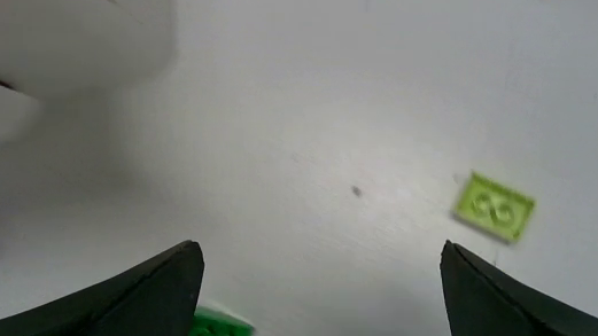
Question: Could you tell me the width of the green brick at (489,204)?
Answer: About 3.4 cm

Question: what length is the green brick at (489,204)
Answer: About 4.8 cm

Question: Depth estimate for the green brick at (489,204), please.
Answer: About 31.3 cm

